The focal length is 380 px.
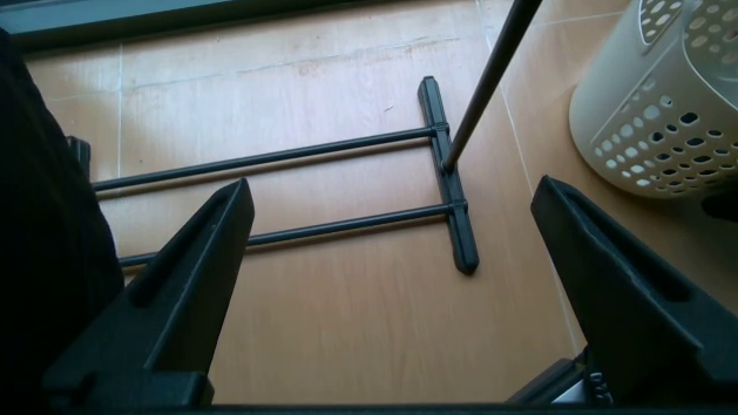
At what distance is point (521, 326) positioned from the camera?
2.222ft

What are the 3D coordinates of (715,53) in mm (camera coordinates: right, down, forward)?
(661, -295, 729)

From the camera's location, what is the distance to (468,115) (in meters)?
0.534

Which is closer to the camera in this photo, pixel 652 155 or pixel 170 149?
pixel 652 155

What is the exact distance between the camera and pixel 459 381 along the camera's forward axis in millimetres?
652

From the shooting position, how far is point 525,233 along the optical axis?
72.3 centimetres

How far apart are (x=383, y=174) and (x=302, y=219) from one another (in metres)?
0.183

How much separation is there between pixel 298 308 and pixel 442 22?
0.690 metres

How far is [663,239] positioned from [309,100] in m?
0.746

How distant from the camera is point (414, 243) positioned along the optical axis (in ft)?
2.377

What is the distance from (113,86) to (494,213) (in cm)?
87.4

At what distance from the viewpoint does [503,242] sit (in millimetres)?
720

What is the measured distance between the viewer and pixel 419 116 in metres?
0.796

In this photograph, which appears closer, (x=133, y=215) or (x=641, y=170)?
(x=641, y=170)

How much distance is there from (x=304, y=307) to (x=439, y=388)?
27.3 centimetres

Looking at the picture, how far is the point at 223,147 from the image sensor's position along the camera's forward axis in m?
0.794

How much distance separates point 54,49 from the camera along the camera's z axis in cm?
87.4

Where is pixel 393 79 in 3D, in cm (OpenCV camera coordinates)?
(5.2, -27.8, 82.3)

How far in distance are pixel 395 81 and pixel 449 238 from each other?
1.173 ft

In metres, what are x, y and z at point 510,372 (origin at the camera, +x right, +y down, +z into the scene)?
(0.243, 0.283, 0.655)
